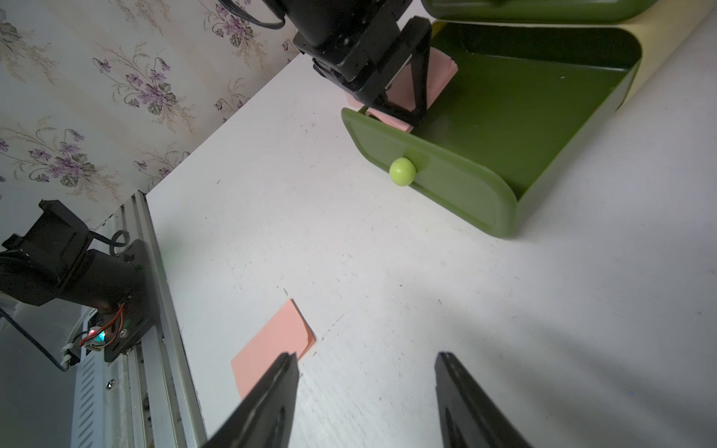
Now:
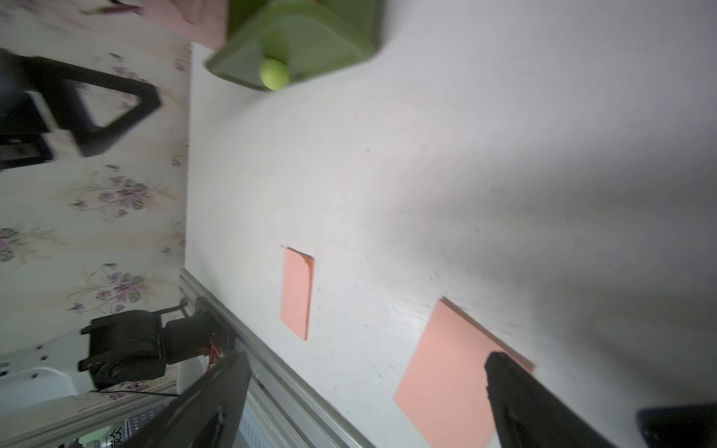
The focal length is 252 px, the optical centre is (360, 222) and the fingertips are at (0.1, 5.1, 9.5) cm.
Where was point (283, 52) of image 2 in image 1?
[420, 164]
